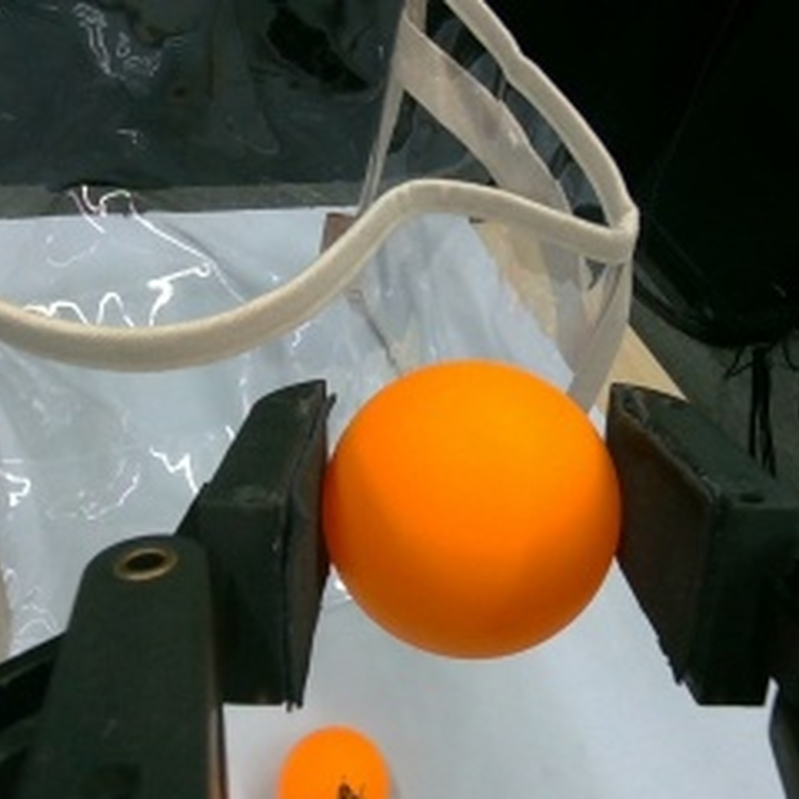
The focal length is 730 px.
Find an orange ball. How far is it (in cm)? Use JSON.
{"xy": [334, 767], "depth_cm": 24.9}
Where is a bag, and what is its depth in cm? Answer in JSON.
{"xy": [231, 198], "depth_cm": 47.5}
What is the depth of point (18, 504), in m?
0.316
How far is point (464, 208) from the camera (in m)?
0.211
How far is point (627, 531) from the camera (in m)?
0.091
